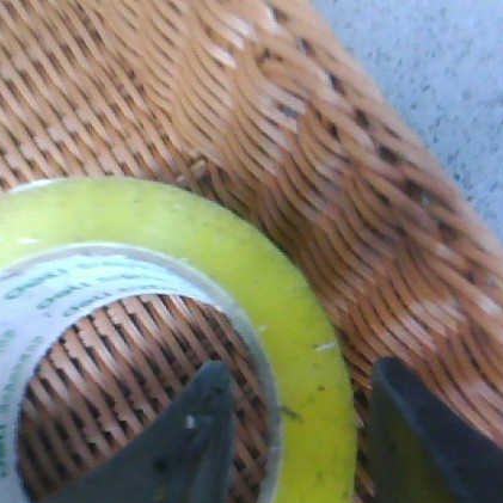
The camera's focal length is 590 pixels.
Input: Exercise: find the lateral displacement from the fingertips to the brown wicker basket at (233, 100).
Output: left: 1.6 centimetres
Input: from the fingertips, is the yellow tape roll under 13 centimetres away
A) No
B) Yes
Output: B
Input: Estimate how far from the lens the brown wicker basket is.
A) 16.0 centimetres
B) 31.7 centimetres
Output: A
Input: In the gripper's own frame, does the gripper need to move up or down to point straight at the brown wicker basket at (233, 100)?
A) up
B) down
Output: A
